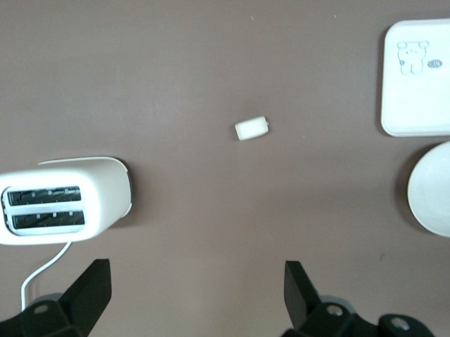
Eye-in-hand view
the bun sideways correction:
Right: 8 centimetres
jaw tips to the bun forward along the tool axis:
43 centimetres
